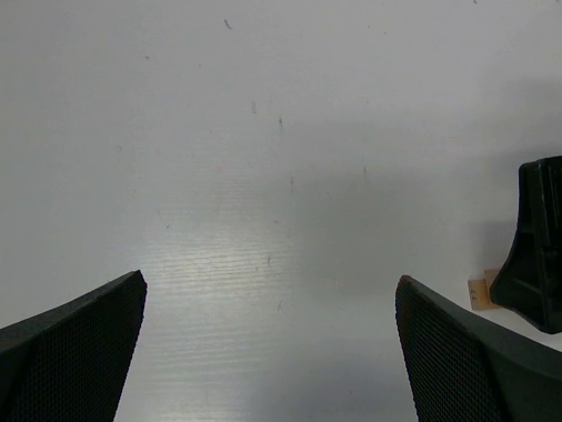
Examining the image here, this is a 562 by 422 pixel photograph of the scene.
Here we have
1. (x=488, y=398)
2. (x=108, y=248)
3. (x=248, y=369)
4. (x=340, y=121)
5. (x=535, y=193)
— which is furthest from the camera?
(x=340, y=121)

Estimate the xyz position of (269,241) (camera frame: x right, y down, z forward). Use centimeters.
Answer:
(-1.0, 2.6, 36.5)

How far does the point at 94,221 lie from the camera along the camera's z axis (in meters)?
0.369

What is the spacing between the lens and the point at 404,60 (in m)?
0.406

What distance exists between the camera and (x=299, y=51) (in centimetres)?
40.8

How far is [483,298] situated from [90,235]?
0.330 m

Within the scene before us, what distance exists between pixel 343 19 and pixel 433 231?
0.709ft

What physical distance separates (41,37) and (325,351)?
0.384 meters

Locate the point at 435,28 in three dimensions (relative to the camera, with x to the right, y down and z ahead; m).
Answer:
(0.147, -0.173, 0.414)

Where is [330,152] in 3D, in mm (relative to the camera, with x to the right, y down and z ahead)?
(43, -51, 384)

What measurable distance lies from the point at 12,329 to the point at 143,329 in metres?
0.269

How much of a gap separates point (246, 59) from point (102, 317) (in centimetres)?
33.6

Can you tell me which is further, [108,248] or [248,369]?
[108,248]

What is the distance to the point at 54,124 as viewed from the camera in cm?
38.9

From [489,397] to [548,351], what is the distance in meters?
0.017

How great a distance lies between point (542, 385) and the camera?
0.061 meters

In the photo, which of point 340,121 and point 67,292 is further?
point 340,121

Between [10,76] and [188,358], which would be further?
[10,76]

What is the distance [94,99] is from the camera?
39.5cm

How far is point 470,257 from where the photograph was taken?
36.3cm

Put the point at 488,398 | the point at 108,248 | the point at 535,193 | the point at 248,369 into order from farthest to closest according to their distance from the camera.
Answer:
1. the point at 108,248
2. the point at 248,369
3. the point at 535,193
4. the point at 488,398

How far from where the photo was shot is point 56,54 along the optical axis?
15.97 inches

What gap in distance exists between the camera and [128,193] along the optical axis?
0.375m
